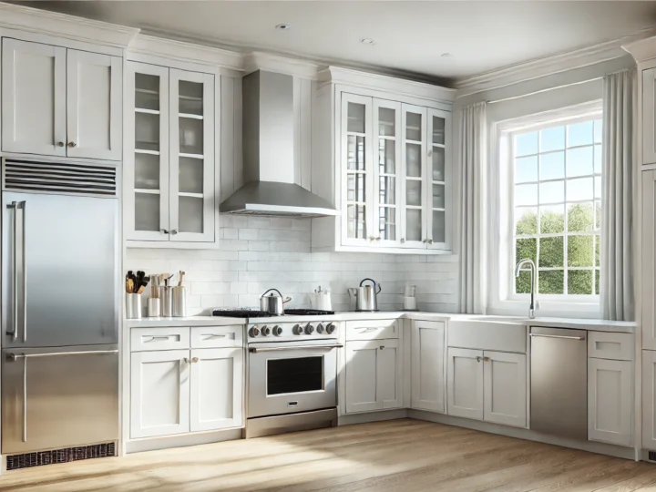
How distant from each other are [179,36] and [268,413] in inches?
114

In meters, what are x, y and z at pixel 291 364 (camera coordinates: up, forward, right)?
(-0.91, 5.80, -0.28)

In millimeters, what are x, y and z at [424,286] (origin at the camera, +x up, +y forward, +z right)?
(-378, 7031, 897)

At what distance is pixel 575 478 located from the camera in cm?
443

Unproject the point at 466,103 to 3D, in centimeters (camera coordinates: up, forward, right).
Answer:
(129, 679, 124)

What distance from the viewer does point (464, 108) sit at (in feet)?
22.2

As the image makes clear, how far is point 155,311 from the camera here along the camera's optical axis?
18.4ft

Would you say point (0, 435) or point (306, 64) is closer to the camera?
point (0, 435)

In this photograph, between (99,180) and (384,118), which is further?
(384,118)

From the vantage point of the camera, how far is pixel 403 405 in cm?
635

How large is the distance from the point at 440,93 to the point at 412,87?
1.12 ft

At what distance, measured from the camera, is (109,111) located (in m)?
5.09

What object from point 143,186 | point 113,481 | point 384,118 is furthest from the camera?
point 384,118

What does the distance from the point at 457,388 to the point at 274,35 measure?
3.07m

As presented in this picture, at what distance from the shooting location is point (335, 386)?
6.00 meters

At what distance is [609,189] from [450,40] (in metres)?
1.62

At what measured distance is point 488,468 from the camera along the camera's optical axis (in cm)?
467

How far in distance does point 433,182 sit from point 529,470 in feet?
9.47

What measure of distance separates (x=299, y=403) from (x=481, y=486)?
1922 millimetres

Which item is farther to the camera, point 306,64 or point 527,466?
point 306,64

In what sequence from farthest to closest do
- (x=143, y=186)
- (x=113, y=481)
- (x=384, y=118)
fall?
(x=384, y=118) → (x=143, y=186) → (x=113, y=481)

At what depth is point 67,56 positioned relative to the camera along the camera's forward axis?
194 inches

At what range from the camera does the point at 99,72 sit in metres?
5.07
